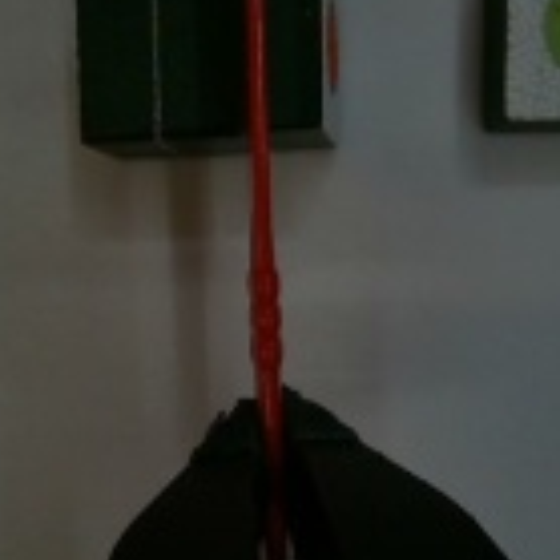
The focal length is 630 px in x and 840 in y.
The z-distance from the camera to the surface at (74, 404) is 8 inches.
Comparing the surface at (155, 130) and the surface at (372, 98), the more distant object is the surface at (372, 98).
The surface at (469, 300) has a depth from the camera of 8 inches.
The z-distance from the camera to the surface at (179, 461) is 8 inches.
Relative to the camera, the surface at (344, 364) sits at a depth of 8 inches.
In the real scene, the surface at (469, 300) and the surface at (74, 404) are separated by 5 inches, point to point.
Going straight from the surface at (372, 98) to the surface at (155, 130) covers 3 inches.
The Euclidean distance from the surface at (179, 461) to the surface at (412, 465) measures 3 inches.
